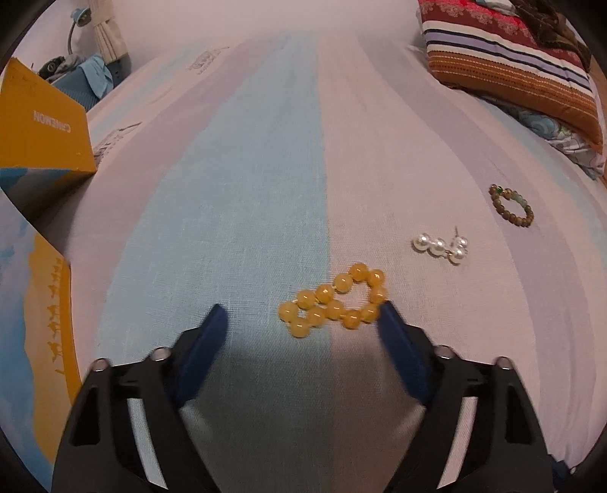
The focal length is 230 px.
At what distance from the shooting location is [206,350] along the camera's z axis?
0.081 meters

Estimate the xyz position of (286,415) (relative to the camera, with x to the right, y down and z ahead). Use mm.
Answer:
(-7, 77, 87)

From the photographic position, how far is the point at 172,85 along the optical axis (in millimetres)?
451

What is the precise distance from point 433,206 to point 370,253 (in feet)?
0.241

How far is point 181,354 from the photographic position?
0.227 feet

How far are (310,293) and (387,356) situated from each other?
5.1 centimetres

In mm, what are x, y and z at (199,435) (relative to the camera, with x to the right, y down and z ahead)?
(-50, 92, 79)

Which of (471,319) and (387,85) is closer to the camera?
(471,319)

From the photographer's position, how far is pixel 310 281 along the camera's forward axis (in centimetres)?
12.5

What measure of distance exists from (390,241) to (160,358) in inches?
5.35

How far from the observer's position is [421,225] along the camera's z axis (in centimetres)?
14.6

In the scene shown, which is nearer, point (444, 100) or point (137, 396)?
point (137, 396)

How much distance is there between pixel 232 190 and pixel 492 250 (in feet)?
0.675

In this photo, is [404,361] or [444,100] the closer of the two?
[404,361]

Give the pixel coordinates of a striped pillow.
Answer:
(512,76)

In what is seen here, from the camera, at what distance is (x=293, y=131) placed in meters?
0.224

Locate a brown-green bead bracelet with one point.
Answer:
(512, 207)

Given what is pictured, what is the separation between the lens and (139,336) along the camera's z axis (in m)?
0.106

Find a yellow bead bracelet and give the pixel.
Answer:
(334,303)

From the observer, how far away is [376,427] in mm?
82
